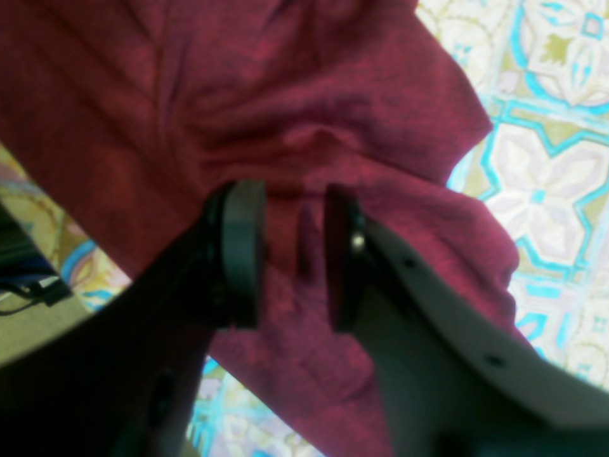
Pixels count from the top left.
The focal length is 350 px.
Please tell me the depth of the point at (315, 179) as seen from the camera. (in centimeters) 14.8
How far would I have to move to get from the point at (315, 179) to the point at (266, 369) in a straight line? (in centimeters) 9.1
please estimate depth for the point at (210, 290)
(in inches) 3.5
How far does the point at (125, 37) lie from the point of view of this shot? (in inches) 5.4
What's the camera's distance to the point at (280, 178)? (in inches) 5.8
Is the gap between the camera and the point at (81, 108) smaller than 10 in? Yes.
